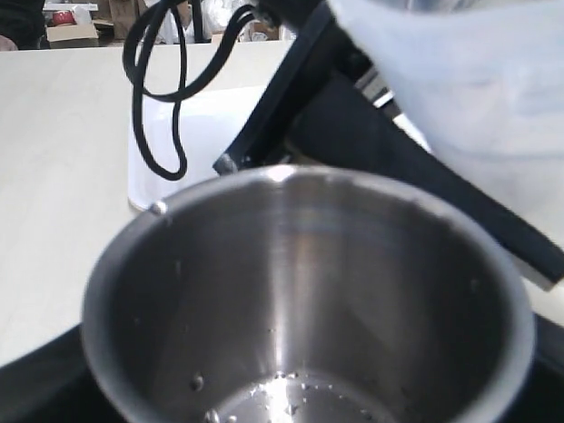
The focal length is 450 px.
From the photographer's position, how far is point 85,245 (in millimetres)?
262

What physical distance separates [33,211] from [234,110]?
0.663ft

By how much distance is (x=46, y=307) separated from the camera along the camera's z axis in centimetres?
22.3

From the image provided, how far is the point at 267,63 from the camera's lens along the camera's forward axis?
0.549 m

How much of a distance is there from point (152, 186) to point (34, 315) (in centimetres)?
11.7

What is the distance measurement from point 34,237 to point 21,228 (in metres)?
0.015

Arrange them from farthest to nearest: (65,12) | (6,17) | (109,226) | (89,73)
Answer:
1. (65,12)
2. (6,17)
3. (89,73)
4. (109,226)

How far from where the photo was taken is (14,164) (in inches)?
13.25

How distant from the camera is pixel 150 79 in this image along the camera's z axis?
0.497 metres

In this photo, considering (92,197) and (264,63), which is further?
(264,63)

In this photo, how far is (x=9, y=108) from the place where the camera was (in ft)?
1.391

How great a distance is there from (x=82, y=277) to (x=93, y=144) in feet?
0.530

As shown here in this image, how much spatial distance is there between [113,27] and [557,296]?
12.464 feet

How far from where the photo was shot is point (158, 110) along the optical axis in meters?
0.417

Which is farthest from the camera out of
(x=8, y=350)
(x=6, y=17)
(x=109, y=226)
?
(x=6, y=17)

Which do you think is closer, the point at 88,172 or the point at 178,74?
the point at 88,172

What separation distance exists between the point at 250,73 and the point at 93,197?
27.9 cm

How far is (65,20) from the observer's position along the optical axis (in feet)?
10.553

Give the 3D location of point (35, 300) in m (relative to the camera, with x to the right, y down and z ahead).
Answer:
(-0.123, 0.044, 0.227)

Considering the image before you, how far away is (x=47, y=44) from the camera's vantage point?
3180 millimetres

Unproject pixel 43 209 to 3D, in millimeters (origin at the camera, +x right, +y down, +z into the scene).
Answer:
(-154, -2, 291)

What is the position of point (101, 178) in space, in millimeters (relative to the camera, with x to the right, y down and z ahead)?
(-130, -24, 323)

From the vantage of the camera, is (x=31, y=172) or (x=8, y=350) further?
(x=31, y=172)
